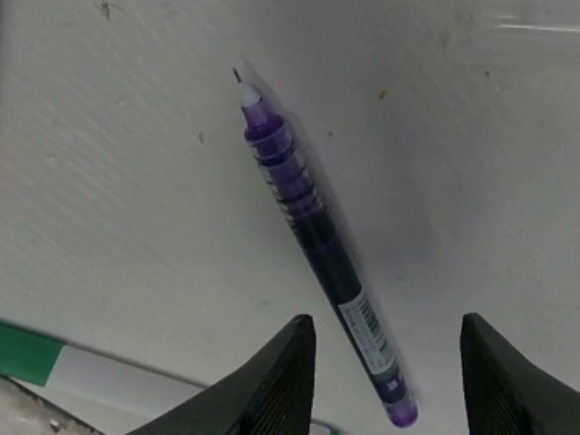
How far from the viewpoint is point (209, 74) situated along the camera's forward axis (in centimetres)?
13.8

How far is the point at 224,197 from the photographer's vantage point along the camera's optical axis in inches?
6.20

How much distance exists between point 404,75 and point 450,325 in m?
0.08

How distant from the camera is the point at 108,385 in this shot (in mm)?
198

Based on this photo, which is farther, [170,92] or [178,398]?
[178,398]

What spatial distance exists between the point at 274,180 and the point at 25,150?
0.187 feet

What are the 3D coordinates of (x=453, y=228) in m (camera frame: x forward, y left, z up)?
(0.156, -0.041, -0.003)

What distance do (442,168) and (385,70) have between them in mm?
28

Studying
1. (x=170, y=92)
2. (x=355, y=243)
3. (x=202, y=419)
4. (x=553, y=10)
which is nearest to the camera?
(x=202, y=419)

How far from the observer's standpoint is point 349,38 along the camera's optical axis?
12.9 cm

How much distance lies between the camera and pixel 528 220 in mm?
152

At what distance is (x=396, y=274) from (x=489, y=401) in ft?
0.24

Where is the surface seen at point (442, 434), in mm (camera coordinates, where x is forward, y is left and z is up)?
(212, -52, -74)

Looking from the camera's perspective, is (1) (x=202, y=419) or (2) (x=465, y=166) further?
(2) (x=465, y=166)

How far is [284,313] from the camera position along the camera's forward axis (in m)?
0.18

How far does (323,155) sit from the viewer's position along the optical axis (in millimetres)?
147

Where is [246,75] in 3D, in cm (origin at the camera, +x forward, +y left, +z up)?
(13.7, 0.9, 2.9)

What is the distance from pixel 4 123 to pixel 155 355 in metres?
0.08

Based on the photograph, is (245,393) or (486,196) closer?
(245,393)

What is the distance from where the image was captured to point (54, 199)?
163 millimetres

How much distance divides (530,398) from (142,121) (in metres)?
0.10

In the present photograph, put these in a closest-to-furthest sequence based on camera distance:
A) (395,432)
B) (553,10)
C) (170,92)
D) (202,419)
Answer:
1. (202,419)
2. (553,10)
3. (170,92)
4. (395,432)

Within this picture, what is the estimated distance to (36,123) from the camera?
15.0cm
